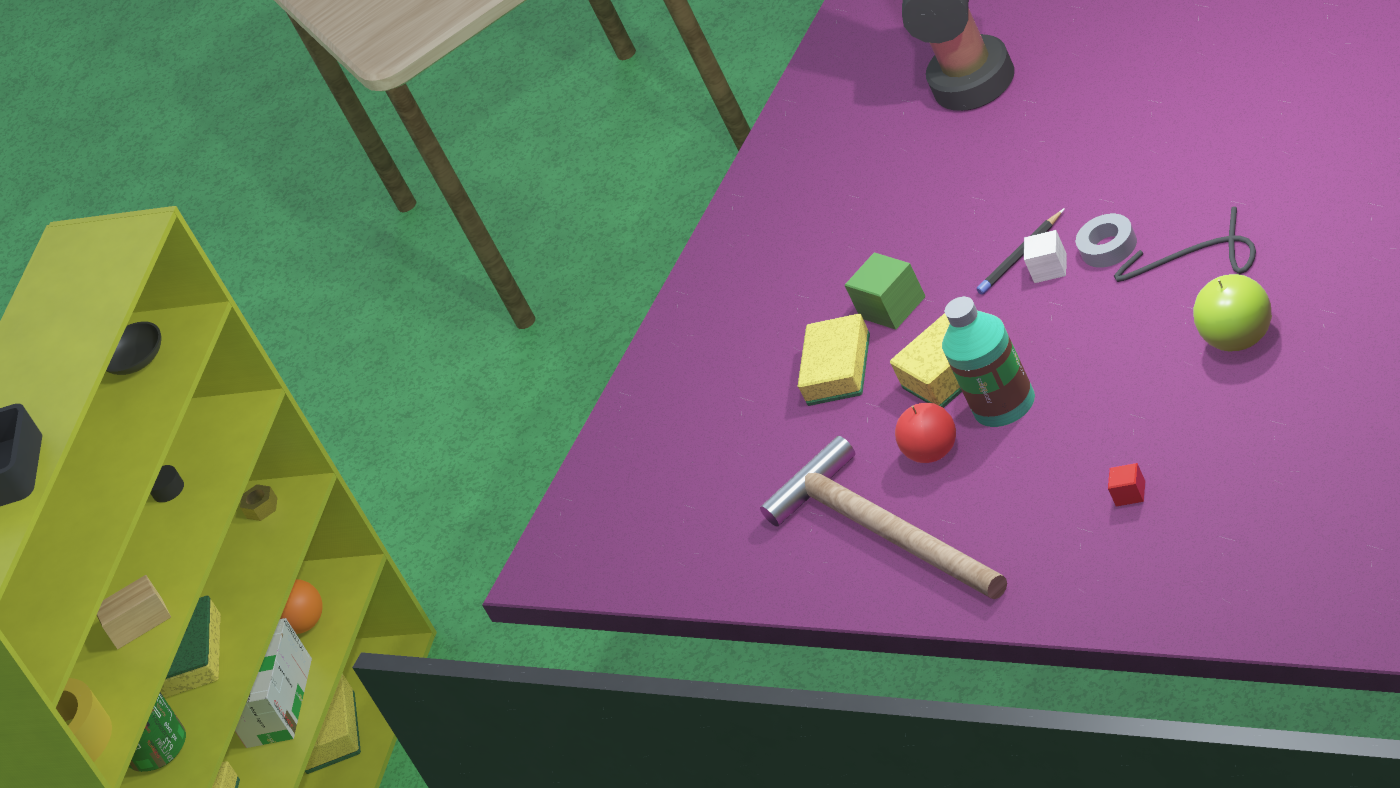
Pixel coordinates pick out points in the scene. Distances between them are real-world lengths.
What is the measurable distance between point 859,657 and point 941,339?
804 millimetres

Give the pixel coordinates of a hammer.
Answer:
[875,518]

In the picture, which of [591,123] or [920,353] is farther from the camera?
[591,123]

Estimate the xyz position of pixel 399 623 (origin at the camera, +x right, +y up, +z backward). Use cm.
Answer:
(-37.4, -28.6, -551.1)

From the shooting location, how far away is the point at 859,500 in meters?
4.38

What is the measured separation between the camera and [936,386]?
4456 millimetres

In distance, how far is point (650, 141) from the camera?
19.959 ft

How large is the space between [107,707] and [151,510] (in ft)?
1.02

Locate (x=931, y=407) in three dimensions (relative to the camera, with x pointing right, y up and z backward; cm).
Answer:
(23.0, -1.3, -440.0)

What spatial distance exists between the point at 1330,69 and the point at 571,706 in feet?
3.53

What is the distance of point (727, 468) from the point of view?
4.53m

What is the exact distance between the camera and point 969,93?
478.5cm

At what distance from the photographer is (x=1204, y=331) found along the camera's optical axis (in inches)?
170.96

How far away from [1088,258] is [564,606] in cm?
64.4

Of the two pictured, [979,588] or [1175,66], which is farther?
[1175,66]

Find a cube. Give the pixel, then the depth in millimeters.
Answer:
[885,290], 4561 millimeters

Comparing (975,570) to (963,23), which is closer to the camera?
(975,570)

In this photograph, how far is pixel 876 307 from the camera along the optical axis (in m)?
4.58

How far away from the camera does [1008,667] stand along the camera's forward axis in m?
5.10
